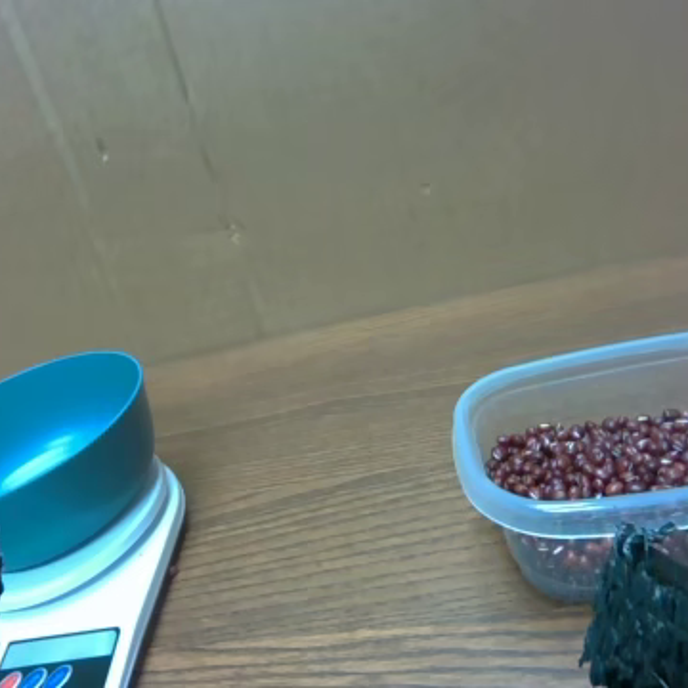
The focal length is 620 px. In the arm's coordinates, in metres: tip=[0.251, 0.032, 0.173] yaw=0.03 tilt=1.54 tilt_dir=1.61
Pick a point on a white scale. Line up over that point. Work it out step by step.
White scale: pixel (67, 629)
Going straight down, the gripper lands: below the image
Gap right in the image ≈ -0.178 m
Gap up in the image ≈ 0.155 m
Image right, in the arm's axes = (cos(yaw), sin(yaw)) = (cos(0.03), sin(0.03)) = (1.000, 0.030)
Image up, in the arm's axes = (-sin(yaw), cos(yaw)) = (-0.030, 1.000)
Move = gap right × image right + gap up × image up = -0.178 × (1.000, 0.030) + 0.155 × (-0.030, 1.000) = (-0.183, 0.150) m
Target = tip + move = (0.251, 0.032) + (-0.183, 0.150) = (0.068, 0.182) m
Length of the move = √((-0.183)² + 0.150²) = 0.237 m
Lined up to begin with (within 0.02 m)? 0.237 ≥ 0.02, so no
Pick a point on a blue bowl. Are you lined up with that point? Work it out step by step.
Blue bowl: pixel (21, 427)
Going straight down, the gripper lands: below the image
Gap right in the image ≈ -0.250 m
Gap up in the image ≈ 0.305 m
Image right, in the arm's axes = (cos(yaw), sin(yaw)) = (cos(0.03), sin(0.03)) = (1.000, 0.030)
Image up, in the arm's axes = (-sin(yaw), cos(yaw)) = (-0.030, 1.000)
Move = gap right × image right + gap up × image up = -0.250 × (1.000, 0.030) + 0.305 × (-0.030, 1.000) = (-0.259, 0.297) m
Target = tip + move = (0.251, 0.032) + (-0.259, 0.297) = (-0.008, 0.329) m
Length of the move = √((-0.259)² + 0.297²) = 0.394 m
Lined up (within 0.02 m)? 0.394 ≥ 0.02, so no
